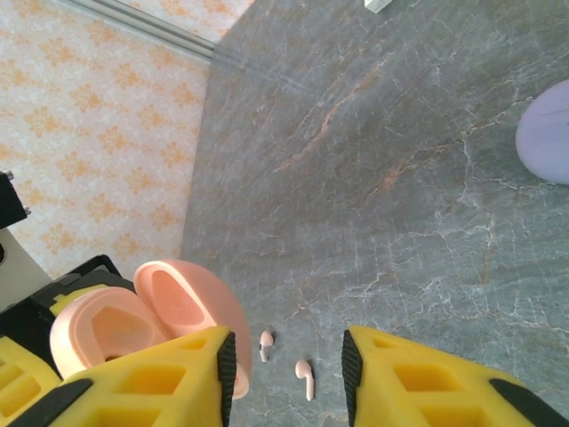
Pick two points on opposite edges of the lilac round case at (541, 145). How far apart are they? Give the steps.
Actual size ≈ 4.1 cm
Opposite edges: (541, 93), (541, 178)
Size in the image = 178 - 93 = 85 px
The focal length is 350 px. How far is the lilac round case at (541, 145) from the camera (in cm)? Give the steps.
Depth = focal length * actual size / size in the image = 350 * 4.1 / 85 = 16.9 cm
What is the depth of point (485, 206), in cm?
19.9
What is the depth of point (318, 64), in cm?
37.9
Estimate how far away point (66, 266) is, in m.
0.673
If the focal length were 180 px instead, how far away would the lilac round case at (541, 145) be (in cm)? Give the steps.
Depth = focal length * actual size / size in the image = 180 * 4.1 / 85 = 8.7 cm
